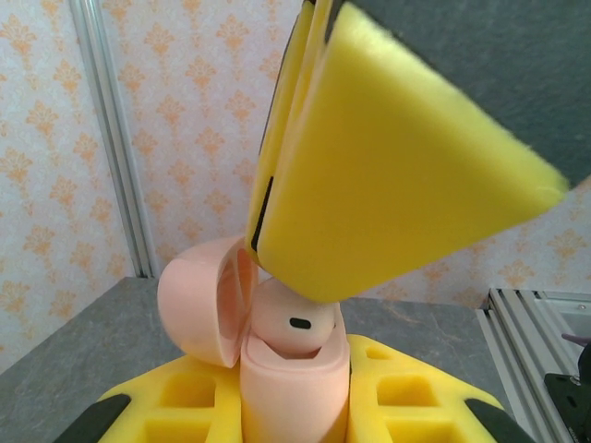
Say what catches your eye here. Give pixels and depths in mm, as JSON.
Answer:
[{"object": "open charging case", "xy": [294, 388], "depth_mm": 57}, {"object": "earbud", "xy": [294, 323], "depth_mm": 63}]

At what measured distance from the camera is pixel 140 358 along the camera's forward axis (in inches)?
21.67

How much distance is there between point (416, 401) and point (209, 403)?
39 mm

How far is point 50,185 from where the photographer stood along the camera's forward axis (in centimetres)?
60.7

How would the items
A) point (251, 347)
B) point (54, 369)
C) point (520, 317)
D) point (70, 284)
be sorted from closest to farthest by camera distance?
point (251, 347) → point (54, 369) → point (520, 317) → point (70, 284)

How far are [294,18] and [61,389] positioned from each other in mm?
656

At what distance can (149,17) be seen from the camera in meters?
0.636

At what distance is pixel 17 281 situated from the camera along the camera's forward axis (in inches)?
21.87

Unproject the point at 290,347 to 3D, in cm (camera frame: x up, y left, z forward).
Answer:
(-2.2, 0.0, 6.3)

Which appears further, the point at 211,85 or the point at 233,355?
the point at 211,85

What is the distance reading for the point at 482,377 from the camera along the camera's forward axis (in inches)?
18.96

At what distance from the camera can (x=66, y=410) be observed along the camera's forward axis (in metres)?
0.467

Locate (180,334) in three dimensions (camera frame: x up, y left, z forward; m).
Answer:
(-0.020, 0.019, 0.063)

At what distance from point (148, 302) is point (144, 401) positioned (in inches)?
27.19

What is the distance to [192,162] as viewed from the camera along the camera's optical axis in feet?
2.367

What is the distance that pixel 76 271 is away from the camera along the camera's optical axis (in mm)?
665

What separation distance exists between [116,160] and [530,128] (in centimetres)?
79.4
